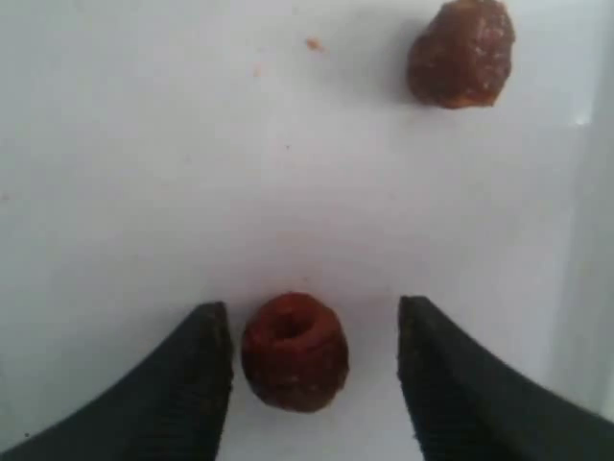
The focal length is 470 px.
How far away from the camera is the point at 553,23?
0.12 meters

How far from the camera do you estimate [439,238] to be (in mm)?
131

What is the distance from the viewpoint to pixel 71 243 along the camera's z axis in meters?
0.11

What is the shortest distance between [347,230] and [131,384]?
65 mm

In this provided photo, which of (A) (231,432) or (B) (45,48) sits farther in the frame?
(A) (231,432)

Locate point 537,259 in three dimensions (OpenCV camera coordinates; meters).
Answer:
(0.068, 0.015, 0.140)

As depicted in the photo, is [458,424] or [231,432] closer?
[458,424]

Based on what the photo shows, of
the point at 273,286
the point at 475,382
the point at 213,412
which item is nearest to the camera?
the point at 475,382

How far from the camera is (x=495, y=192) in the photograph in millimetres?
132

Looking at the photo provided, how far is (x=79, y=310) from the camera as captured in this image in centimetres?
11.7

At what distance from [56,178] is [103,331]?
0.04m

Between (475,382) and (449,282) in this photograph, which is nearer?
(475,382)

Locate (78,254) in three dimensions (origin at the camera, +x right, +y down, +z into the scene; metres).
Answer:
(-0.054, 0.011, 0.114)

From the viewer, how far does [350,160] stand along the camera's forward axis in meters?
0.12

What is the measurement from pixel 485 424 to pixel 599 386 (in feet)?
0.37

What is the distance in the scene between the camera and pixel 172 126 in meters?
0.11

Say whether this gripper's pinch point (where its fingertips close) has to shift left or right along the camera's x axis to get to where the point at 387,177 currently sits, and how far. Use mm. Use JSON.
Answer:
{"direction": "right", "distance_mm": 20}

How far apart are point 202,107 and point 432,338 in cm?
7.2

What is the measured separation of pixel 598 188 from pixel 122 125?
0.13 m

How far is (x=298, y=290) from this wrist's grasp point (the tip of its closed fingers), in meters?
0.01

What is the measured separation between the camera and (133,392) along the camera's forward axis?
3.08 inches

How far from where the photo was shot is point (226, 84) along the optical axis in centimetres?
11.1

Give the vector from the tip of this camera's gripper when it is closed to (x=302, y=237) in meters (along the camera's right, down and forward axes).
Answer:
(-0.002, -0.024, 0.004)

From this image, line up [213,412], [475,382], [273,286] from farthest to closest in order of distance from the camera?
[273,286] → [213,412] → [475,382]

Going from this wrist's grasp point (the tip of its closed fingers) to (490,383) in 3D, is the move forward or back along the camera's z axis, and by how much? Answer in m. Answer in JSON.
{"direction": "back", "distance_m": 0.043}

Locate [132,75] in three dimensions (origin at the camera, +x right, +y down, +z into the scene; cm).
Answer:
(-3.9, -3.0, 10.7)
